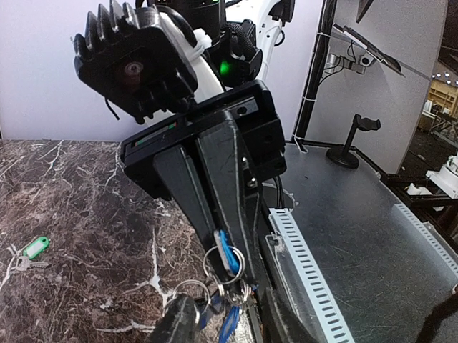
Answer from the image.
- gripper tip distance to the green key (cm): 33.7
